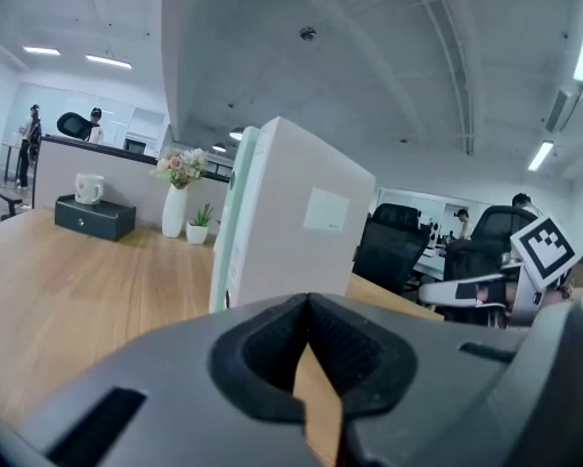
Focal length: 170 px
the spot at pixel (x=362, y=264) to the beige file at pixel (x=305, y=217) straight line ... 1.207 m
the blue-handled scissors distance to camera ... can't see any blue-handled scissors
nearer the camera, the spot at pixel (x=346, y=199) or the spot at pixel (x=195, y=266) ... the spot at pixel (x=346, y=199)
